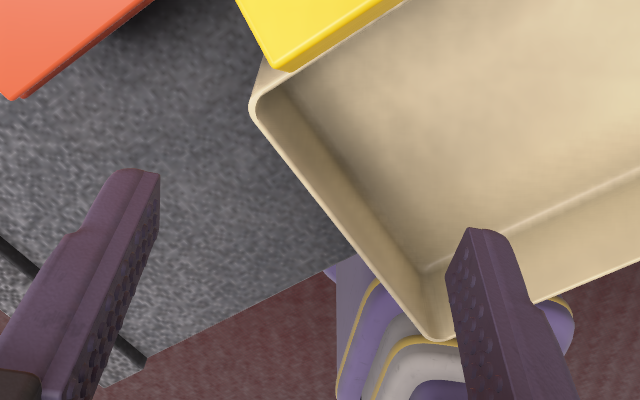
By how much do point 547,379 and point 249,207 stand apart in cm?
24.7

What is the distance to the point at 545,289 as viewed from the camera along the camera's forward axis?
0.935 ft

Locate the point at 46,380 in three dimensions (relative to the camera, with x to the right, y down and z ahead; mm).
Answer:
(-39, 26, 80)

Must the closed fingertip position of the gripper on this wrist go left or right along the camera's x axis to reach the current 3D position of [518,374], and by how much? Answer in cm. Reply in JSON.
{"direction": "right", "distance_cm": 3.6}

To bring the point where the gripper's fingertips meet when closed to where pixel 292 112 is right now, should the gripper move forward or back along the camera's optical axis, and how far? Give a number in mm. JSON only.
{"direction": "forward", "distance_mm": 145}

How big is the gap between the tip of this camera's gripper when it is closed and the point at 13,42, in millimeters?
128

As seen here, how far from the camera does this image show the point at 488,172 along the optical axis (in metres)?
0.309

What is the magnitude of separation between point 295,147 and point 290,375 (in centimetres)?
133.5

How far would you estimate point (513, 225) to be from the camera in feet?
1.073

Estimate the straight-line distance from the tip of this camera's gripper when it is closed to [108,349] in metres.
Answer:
0.051

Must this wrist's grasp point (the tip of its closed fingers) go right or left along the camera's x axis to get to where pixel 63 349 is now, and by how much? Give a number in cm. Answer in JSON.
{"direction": "left", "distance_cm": 3.6}

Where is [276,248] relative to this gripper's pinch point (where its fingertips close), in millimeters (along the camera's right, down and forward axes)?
(-25, 23, 214)

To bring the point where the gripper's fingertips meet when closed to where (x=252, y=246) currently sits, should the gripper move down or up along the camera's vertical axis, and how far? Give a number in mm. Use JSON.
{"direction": "down", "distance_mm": 22}

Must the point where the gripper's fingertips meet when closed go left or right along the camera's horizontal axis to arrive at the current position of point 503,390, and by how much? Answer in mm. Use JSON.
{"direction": "right", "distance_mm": 34}

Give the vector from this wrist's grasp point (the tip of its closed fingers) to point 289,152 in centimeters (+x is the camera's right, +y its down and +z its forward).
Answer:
(-1.1, -2.7, 11.4)

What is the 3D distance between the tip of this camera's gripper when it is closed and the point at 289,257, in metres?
0.220

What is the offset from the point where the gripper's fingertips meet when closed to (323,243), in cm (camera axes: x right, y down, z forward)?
(0.4, 2.0, 21.1)

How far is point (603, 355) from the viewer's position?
1.430 meters

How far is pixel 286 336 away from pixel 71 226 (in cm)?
112.6

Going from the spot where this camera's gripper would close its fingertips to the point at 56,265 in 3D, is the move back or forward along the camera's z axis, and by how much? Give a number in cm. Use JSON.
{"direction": "back", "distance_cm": 3.5}
